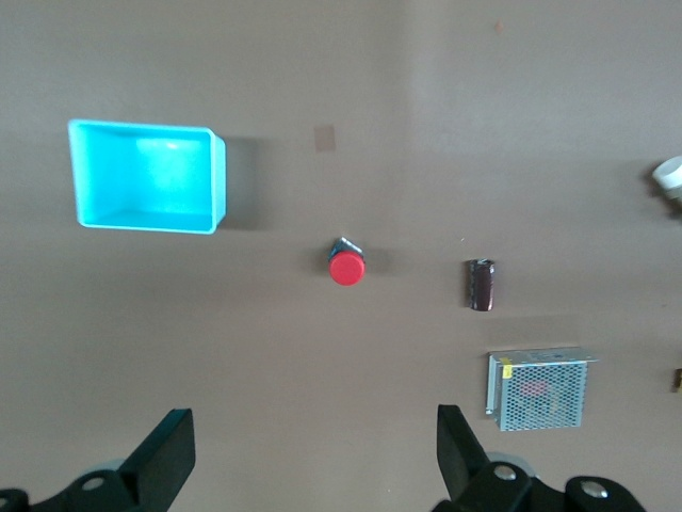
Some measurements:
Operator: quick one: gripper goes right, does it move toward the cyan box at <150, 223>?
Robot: no
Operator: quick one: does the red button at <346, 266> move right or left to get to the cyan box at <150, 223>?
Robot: left
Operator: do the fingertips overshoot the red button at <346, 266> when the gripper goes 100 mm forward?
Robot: no
